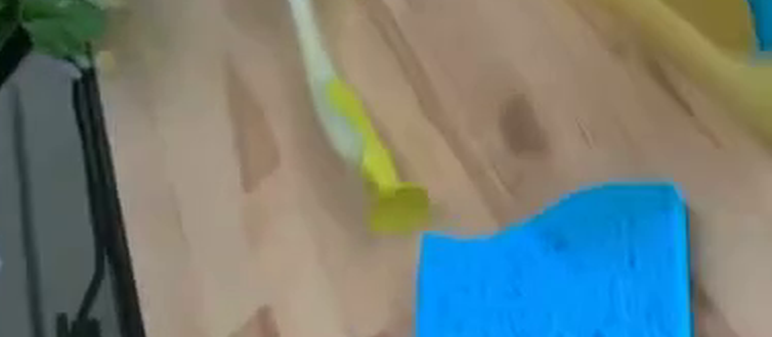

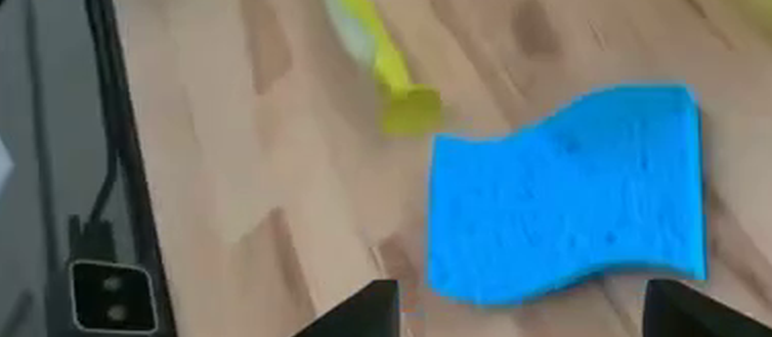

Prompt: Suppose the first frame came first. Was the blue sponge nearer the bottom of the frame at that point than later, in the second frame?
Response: yes

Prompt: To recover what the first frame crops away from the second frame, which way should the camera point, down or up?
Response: down

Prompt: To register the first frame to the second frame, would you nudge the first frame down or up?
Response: up

